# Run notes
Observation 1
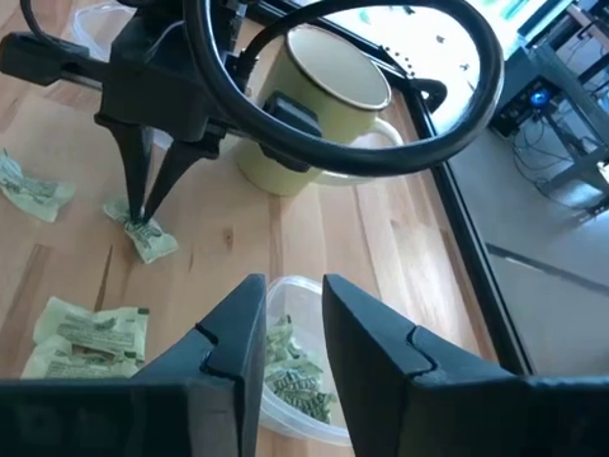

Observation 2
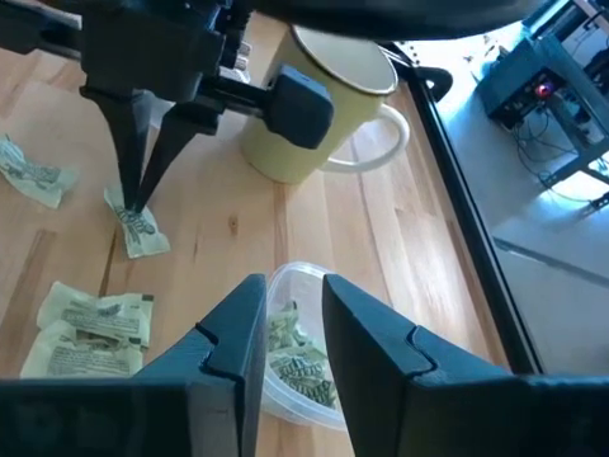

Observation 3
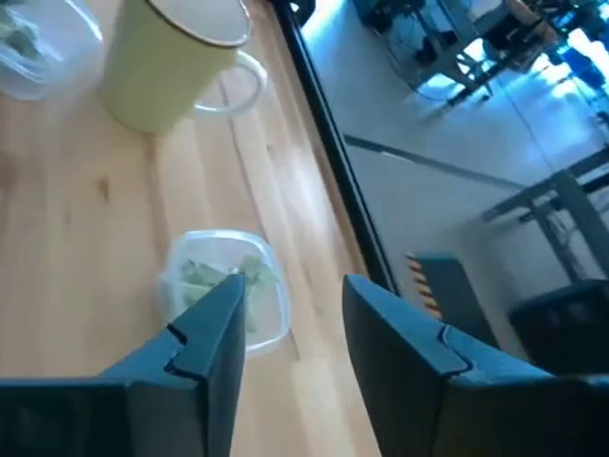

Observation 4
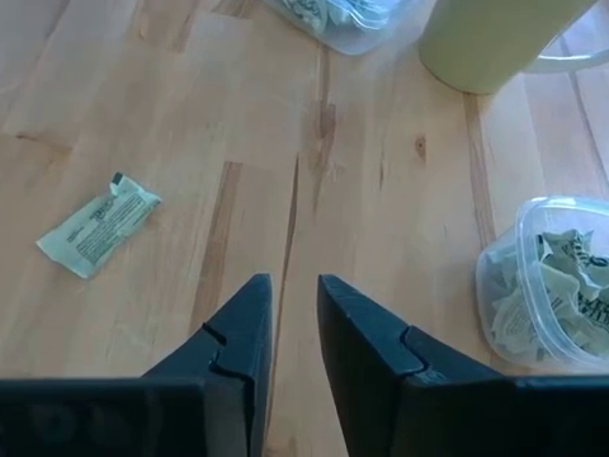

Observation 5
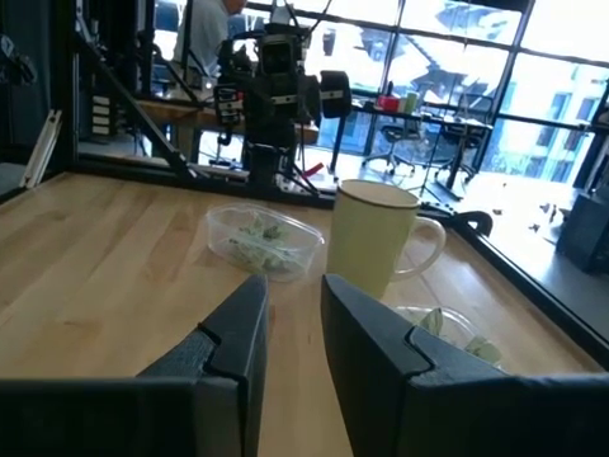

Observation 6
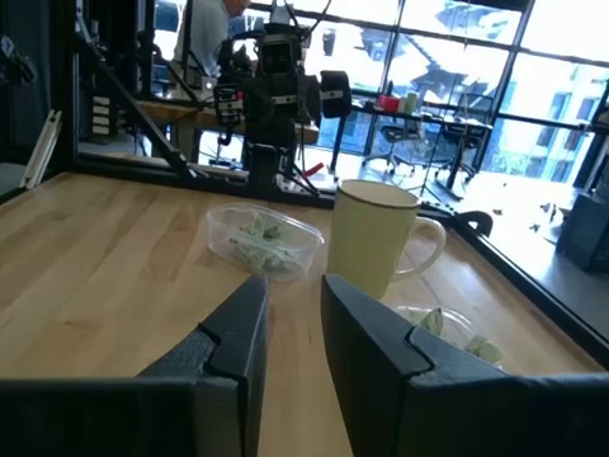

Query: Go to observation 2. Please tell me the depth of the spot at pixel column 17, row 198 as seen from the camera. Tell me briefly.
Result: Around 23.8 cm.
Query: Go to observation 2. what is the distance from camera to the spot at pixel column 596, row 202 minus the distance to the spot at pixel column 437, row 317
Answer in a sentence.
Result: The spot at pixel column 596, row 202 sits 295.8 cm further back.
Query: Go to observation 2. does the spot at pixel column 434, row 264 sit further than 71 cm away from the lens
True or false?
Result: False
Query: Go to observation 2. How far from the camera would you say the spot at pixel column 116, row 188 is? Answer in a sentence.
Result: That's 27.9 cm.
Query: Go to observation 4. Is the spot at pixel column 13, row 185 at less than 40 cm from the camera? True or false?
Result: True
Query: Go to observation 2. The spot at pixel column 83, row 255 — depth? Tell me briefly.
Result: About 24.0 cm from the camera.
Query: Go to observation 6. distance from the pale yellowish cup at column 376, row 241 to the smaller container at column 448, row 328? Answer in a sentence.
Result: I'd say 12.7 cm.
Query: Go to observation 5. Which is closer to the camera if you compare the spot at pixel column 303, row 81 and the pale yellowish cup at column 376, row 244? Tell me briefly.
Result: Should be the pale yellowish cup at column 376, row 244.
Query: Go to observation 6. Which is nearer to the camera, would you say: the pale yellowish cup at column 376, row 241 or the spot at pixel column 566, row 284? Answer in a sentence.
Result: The nearer one is the pale yellowish cup at column 376, row 241.
